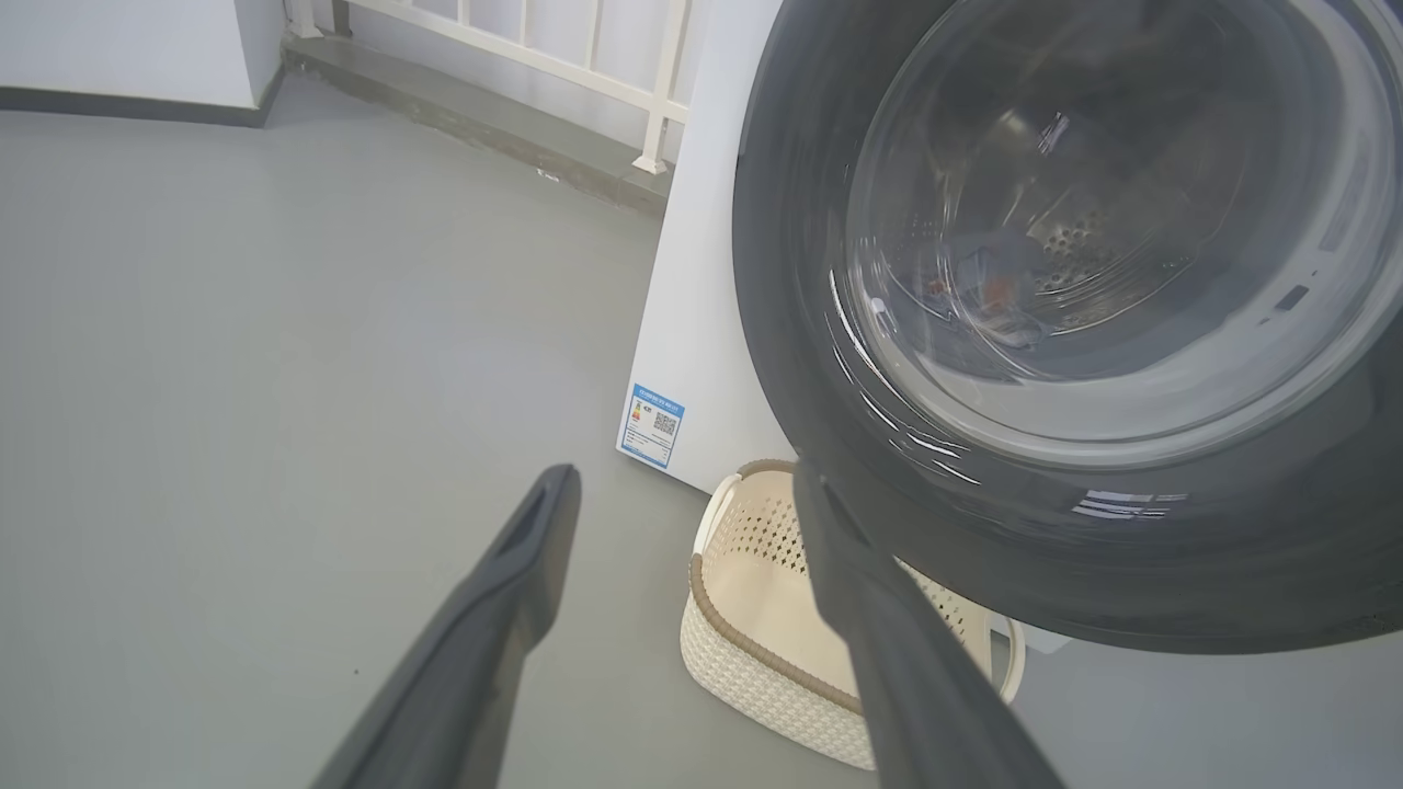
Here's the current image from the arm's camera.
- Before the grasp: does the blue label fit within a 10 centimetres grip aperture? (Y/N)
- Y.
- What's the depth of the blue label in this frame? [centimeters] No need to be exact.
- The camera is 60 centimetres from the blue label.
